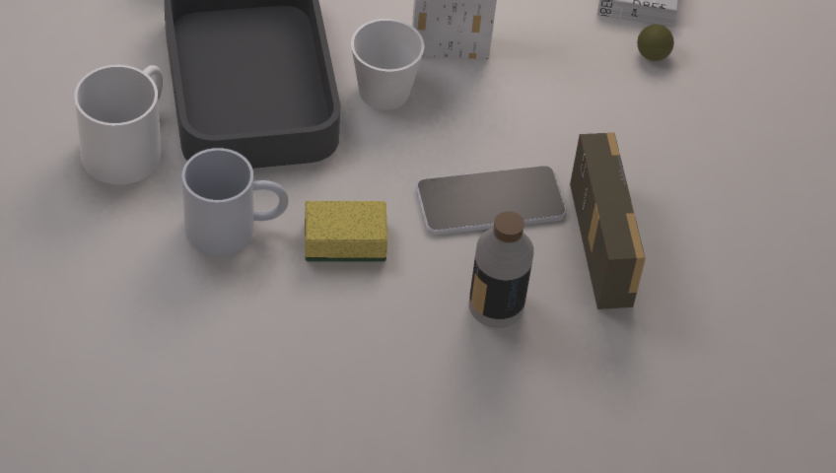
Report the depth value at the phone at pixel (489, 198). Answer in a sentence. It's about 7.0ft away.
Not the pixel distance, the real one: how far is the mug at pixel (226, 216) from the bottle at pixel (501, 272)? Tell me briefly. Somewhere around 1.0ft.
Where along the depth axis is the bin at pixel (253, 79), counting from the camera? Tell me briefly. Somewhere near 7.3ft.
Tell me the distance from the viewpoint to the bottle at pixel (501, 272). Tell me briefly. Estimated at 6.4ft.
